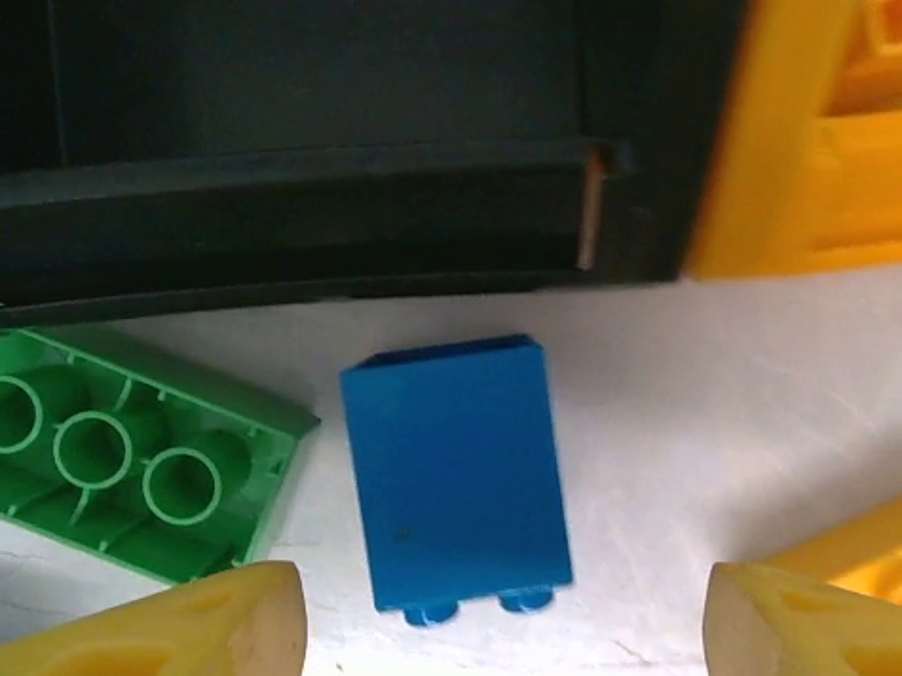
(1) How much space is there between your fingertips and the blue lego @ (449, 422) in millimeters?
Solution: Something like 31 mm.
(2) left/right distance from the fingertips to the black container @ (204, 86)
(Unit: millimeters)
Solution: That's 56 mm left.
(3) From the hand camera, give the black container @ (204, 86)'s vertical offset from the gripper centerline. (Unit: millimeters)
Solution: The black container @ (204, 86) is 51 mm up.
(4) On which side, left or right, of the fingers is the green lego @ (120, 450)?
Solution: For the green lego @ (120, 450), it's left.
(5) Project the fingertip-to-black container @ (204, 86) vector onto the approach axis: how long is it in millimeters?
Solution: Still 77 mm.
